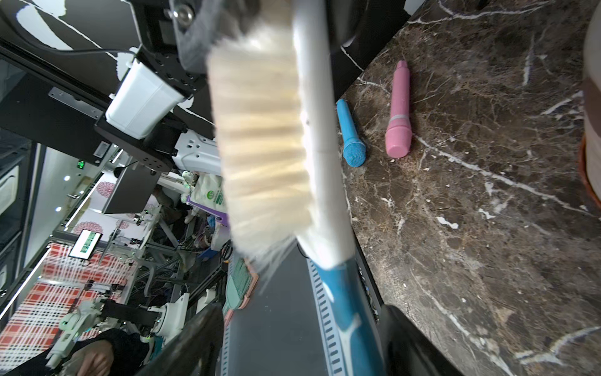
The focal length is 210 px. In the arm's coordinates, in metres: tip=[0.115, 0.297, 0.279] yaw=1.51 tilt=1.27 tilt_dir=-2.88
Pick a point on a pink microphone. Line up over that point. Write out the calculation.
Pink microphone: at (398, 114)
Where the gripper would land: (470, 350)
Gap right in the picture ~ 0.041 m (as if seen from straight overhead; perspective puts the point's pixel left of the landing spot)
Gap up in the picture ~ 0.340 m
Picture right, in the arm's axes = (cos(yaw), sin(yaw)) = (cos(1.51), sin(1.51)) = (0.061, 0.998)
Picture up, in the arm's axes = (-sin(yaw), cos(yaw)) = (-0.998, 0.061)
Move = gap right * picture right + gap up * picture up = 0.041 * (0.061, 0.998) + 0.340 * (-0.998, 0.061) = (-0.337, 0.062) m
New position = tip + move = (0.115, 0.297) + (-0.337, 0.062) = (-0.222, 0.359) m
Length of the move = sqrt((-0.337)**2 + 0.062**2) = 0.343 m
Lined up already (within 0.02 m)? 0.343 >= 0.02, so no
